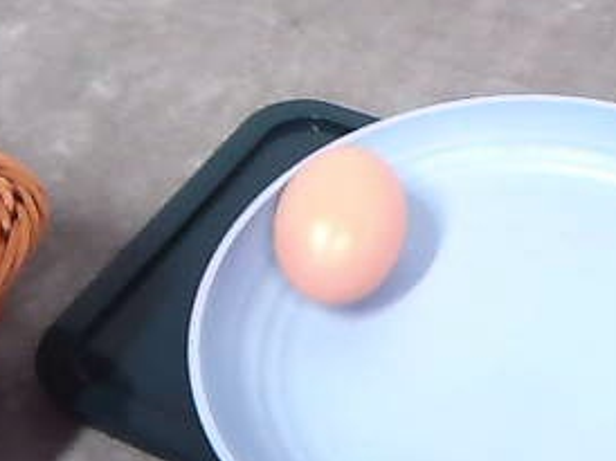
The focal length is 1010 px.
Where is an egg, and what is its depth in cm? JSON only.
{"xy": [340, 217], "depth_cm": 31.6}
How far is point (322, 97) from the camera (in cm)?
42.5
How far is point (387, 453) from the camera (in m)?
0.30
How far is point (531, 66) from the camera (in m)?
0.43
